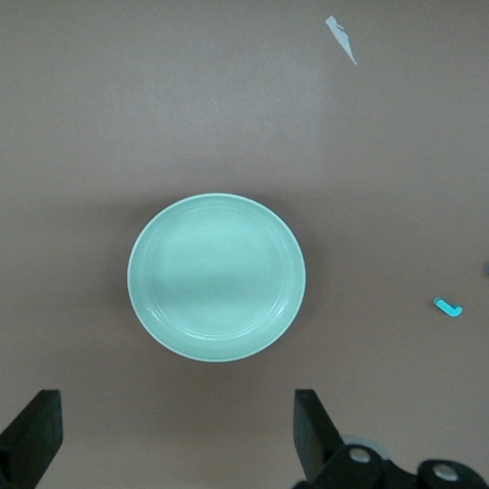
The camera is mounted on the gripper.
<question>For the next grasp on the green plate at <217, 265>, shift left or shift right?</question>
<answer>That's right.</answer>
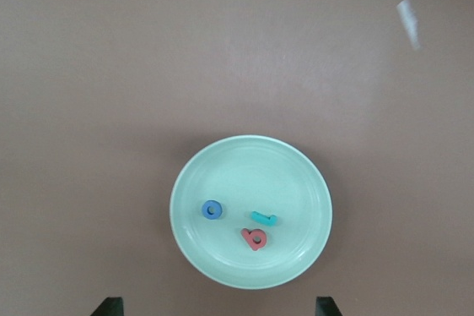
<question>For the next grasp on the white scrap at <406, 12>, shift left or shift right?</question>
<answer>That's right.</answer>
